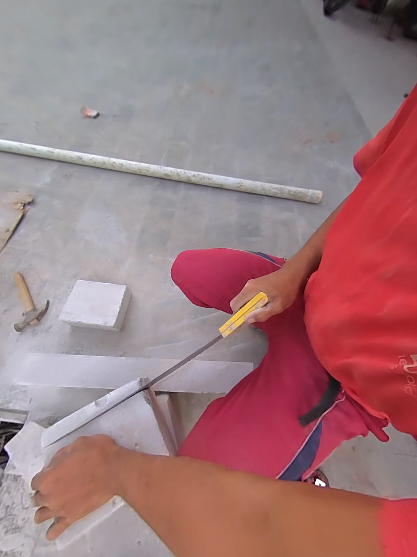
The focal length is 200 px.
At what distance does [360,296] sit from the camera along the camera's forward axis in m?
0.232

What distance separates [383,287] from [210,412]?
1.293 feet

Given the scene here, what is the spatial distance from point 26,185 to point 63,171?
18.8 cm

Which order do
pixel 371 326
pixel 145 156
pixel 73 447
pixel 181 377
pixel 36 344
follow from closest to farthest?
pixel 371 326, pixel 73 447, pixel 181 377, pixel 36 344, pixel 145 156

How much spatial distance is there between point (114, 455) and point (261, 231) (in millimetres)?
901

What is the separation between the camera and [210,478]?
0.789ft

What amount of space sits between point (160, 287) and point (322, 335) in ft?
2.096

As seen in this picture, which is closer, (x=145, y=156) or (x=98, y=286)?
(x=98, y=286)

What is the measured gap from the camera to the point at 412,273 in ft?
0.589

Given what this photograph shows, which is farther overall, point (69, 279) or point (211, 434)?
point (69, 279)

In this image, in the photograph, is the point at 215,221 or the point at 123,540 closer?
the point at 123,540

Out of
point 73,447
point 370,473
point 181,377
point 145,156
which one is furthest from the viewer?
point 145,156

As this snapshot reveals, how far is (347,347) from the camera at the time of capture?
0.260 meters

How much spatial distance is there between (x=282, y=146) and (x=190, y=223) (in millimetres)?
842

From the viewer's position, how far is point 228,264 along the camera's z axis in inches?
20.62

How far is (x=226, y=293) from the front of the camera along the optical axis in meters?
0.518

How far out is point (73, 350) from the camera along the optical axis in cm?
70.0

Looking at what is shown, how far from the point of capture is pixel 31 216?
3.155 ft

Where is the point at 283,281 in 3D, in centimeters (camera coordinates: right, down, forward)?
(13.8, 0.6, 37.0)

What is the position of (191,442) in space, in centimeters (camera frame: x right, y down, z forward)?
(-3.2, 30.5, 37.6)

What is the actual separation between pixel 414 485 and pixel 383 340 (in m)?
0.688

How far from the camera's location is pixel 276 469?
32.3 cm

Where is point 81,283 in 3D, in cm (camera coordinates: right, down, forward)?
(-46.1, 1.9, 73.4)
